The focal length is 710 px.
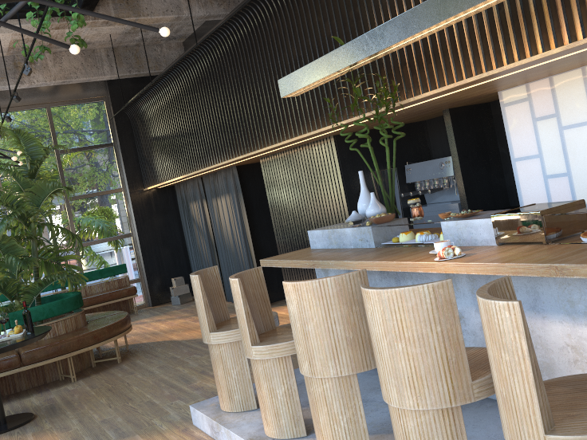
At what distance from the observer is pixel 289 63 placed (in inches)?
269

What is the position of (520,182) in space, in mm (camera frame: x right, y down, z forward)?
(1892, -308, 5780)

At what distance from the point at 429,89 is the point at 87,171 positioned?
28.7ft

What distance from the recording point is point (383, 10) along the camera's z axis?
5279mm

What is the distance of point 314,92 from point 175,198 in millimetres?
6906

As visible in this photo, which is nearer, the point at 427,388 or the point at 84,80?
the point at 427,388

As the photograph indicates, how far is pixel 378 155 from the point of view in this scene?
7611mm

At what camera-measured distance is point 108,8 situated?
8579 millimetres

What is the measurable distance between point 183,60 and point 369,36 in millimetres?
5208

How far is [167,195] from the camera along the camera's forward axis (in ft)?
42.3

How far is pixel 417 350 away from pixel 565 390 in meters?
0.56

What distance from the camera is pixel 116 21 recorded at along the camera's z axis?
413cm

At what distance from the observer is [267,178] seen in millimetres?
9135

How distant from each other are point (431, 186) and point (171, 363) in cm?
331

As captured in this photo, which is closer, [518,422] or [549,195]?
[518,422]

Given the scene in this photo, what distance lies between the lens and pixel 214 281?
5.29 meters

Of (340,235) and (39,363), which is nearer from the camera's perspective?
(340,235)

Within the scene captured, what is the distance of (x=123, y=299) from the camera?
12.1 meters

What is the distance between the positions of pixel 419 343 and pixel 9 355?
5.86 m

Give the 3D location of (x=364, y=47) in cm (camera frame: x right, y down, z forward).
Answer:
(46, -112, 454)

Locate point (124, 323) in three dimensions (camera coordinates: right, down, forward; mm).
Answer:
(-1939, 1181, 8410)

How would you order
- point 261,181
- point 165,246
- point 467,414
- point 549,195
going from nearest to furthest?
point 467,414, point 549,195, point 261,181, point 165,246

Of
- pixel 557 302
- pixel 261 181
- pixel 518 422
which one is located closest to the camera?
pixel 518 422
